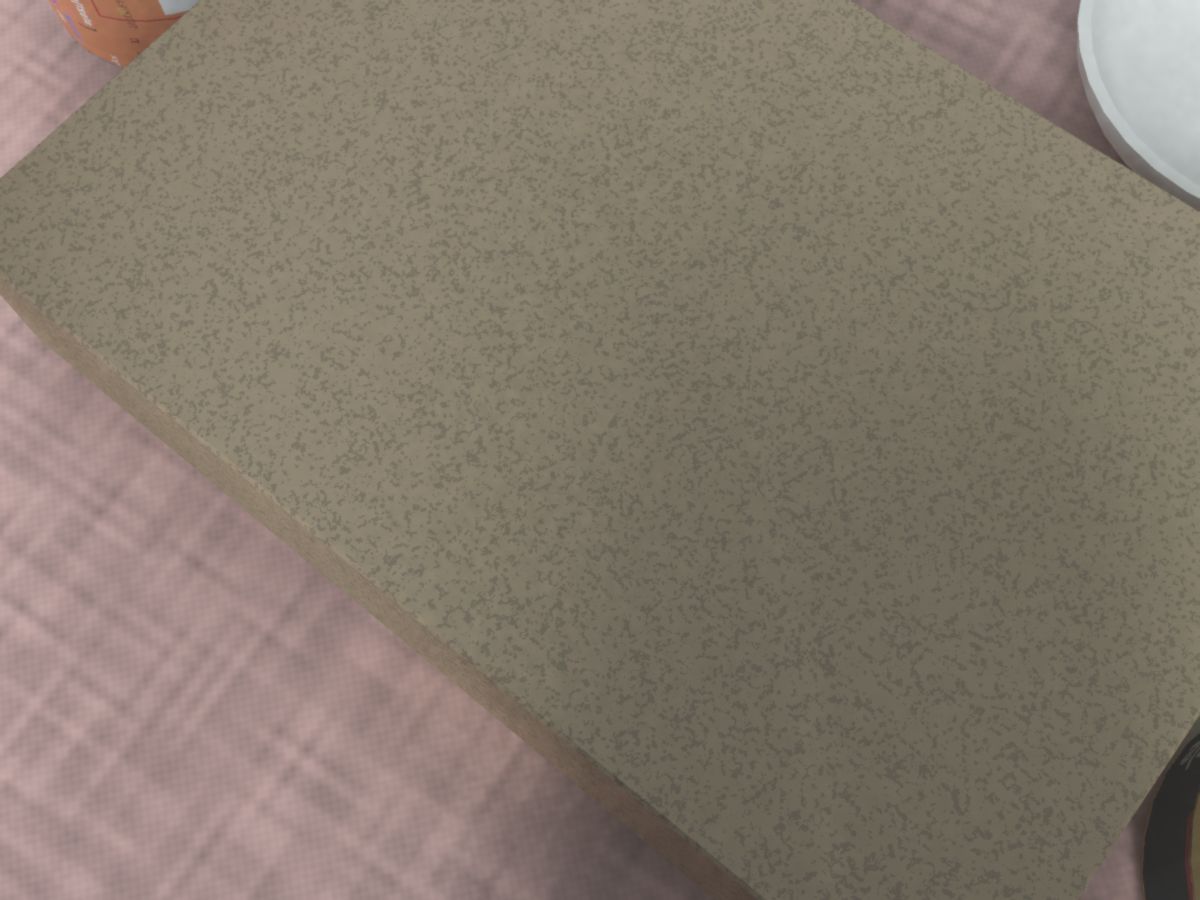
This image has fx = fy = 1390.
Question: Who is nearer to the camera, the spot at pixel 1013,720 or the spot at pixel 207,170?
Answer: The spot at pixel 1013,720 is nearer the lens.

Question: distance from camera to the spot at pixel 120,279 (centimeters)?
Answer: About 28.1 cm.

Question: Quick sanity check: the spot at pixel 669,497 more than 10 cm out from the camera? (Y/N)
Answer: Y.

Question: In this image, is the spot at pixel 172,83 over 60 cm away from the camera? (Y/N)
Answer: N.

